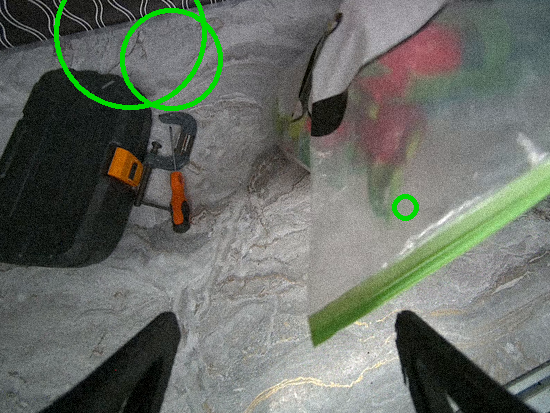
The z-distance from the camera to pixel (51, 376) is 12 in.
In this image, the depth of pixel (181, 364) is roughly 12 in.
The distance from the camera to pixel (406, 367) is 4 in.
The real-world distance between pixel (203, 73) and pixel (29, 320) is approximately 17 in.
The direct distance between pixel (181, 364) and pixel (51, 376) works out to 6 in.
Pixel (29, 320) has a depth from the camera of 13 in.
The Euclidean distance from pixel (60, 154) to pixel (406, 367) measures 16 in.
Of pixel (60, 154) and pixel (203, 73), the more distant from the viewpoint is pixel (203, 73).
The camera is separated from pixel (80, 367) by 12 in.
